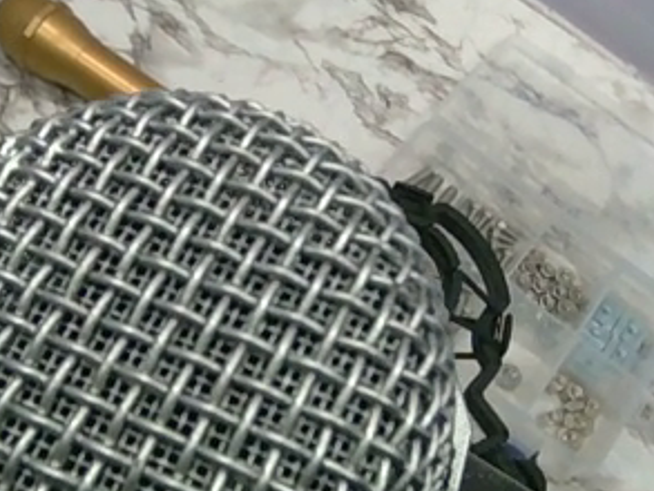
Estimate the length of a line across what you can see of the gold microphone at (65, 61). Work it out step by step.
Real size ≈ 4.0 cm
Edges: (49, 81), (91, 31)
Size in the image = sqrt((91 - 49)^2 + (81 - 31)^2) = 65 px
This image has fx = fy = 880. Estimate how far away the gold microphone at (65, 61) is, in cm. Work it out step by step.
Depth = focal length * real size / size in the image = 880 * 4.0 / 65 = 54.2 cm
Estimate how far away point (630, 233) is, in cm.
58.8
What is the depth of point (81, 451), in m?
0.074
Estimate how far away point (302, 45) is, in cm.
61.4
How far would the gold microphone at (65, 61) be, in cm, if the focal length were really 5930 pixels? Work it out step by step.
Depth = focal length * real size / size in the image = 5930 * 4.0 / 65 = 364.9 cm
